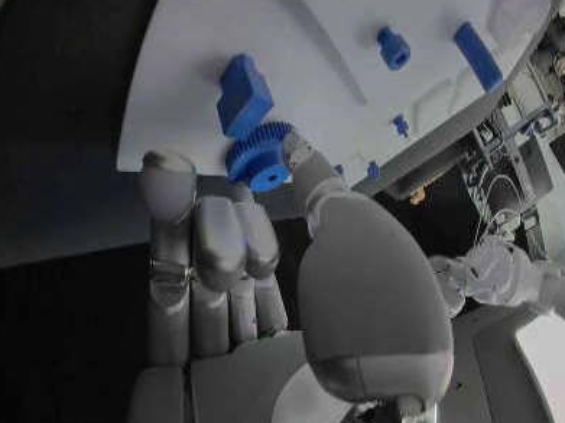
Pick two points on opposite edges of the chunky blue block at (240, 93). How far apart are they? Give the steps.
Physical size ≈ 2.8 cm
Opposite edges: (230, 62), (252, 129)
Apparent size = √((252 − 230)² + (129 − 62)²) = 71 px
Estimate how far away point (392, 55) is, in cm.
6.8
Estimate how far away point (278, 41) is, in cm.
7.4
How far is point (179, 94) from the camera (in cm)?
7.6
